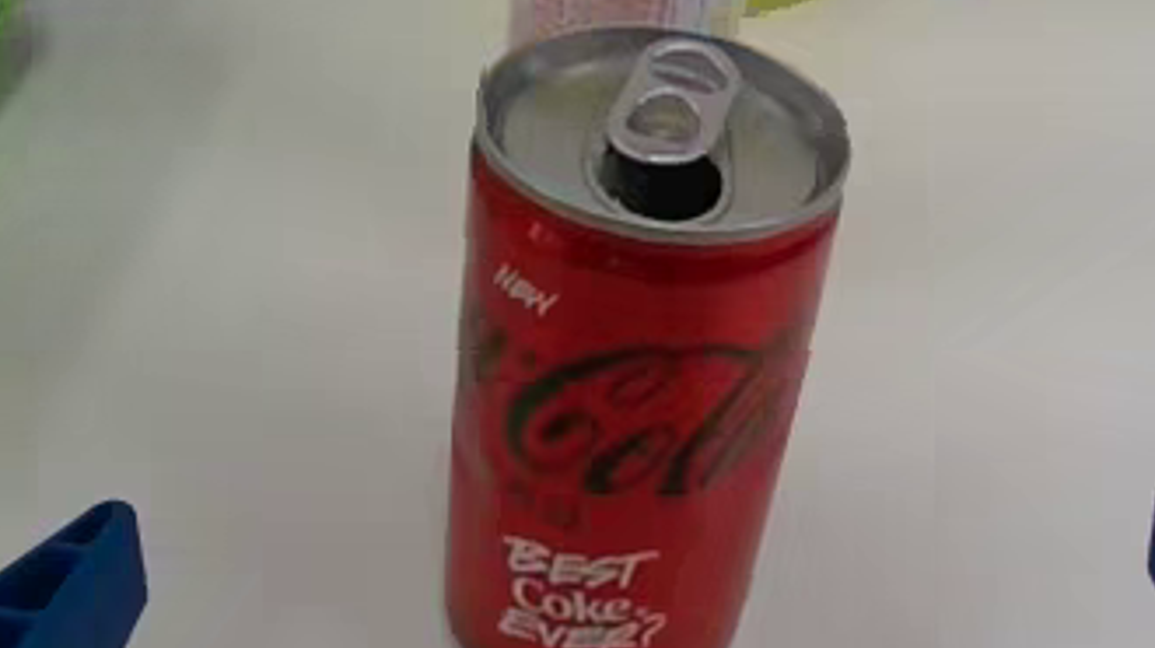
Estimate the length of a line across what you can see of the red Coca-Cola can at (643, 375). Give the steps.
Actual size ≈ 4.9 cm
Edge pixels: (460, 352), (797, 396)
Apparent size = √((797 - 460)² + (396 - 352)²) = 340 px
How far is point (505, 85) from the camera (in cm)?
19.4
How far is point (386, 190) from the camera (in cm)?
34.6
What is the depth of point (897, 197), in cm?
37.3
